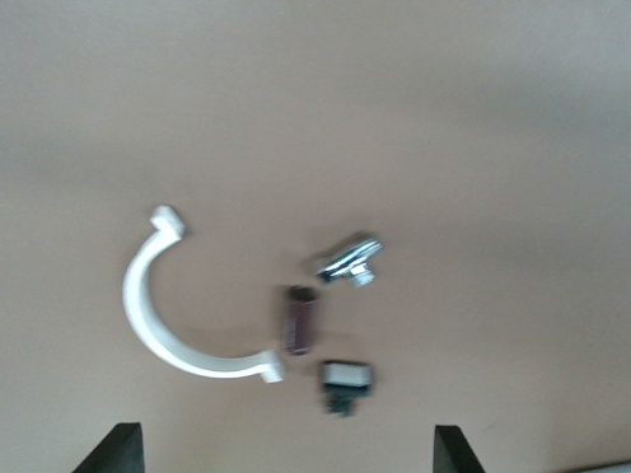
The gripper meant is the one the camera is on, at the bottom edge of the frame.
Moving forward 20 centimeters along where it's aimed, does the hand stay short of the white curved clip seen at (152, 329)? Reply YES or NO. YES.
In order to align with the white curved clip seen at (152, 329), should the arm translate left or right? left
